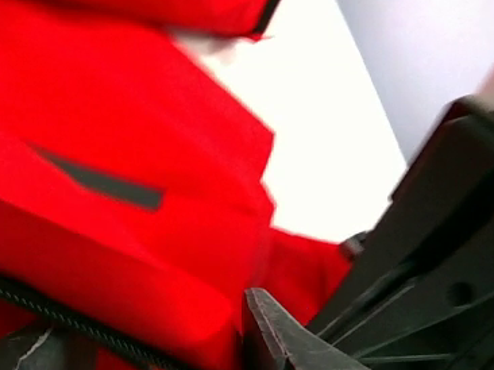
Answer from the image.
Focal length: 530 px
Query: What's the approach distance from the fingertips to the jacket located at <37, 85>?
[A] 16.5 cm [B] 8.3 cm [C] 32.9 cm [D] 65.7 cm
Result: [A]
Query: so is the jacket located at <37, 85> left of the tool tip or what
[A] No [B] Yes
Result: [B]
